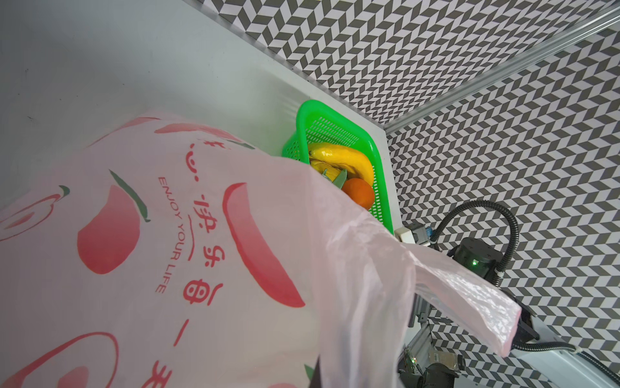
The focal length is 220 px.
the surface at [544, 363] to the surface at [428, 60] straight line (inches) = 26
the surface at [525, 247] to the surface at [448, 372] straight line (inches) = 17
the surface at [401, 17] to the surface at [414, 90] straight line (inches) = 11
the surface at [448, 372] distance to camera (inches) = 19
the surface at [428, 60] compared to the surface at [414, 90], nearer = surface at [428, 60]
